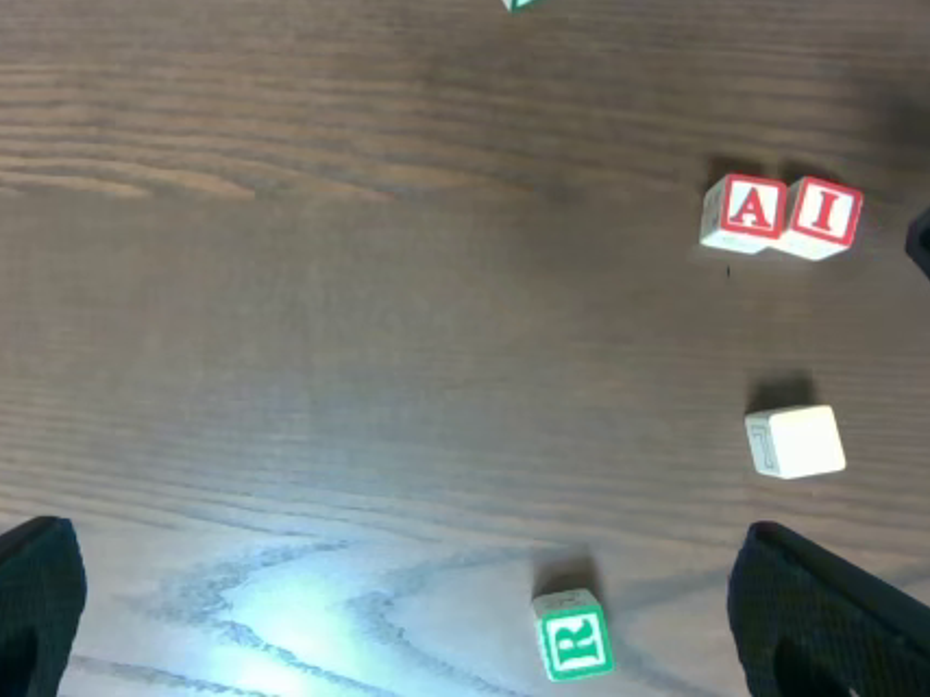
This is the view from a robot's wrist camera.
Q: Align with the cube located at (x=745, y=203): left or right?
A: Right
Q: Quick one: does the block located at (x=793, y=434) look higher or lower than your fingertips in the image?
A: Higher
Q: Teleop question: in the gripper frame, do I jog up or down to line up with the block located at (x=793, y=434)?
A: Down
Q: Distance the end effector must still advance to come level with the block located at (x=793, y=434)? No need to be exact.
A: 8 in
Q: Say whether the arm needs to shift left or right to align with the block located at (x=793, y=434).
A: Right
